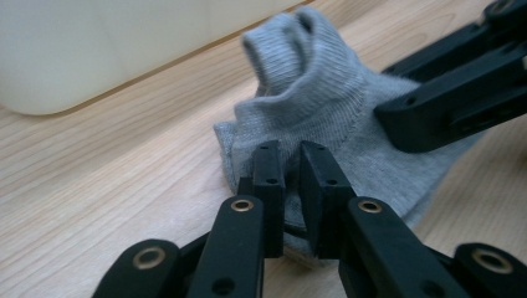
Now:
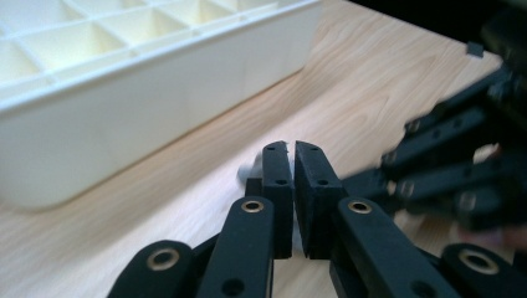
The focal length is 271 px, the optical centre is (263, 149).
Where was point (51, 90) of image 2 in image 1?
out of view
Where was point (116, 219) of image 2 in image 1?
[125, 129]
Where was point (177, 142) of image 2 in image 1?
[197, 54]
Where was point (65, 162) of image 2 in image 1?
[60, 51]
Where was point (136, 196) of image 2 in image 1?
[148, 108]
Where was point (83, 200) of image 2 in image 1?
[90, 109]
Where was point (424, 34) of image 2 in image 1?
out of view
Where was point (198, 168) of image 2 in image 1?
[221, 81]
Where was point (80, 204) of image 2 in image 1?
[86, 113]
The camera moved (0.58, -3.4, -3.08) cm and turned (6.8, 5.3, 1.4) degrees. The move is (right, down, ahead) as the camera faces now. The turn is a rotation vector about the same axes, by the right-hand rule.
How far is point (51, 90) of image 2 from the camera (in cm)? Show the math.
Same point in image 1: out of view, so can't triangulate
Depth ≈ 11.8 cm
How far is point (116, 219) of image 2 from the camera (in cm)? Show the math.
Same point in image 1: (125, 129)
Lens distortion: small
Without the rotation = (125, 129) rotated by (-6.8, -5.3, -1.4) degrees = (92, 165)
Disparity in y = 165 − 219 = -54 px
Pixels from centre = 165 − 149 = 16 px
Depth = (focal length × move down − pixels from centre × move ahead) ÷ disparity = (271 × (-3.4) − 16 × (-3.08)) ÷ (-54) = (-921.4 − (-49.28)) ÷ (-54) = -872.12 ÷ (-54) = 16.2 cm
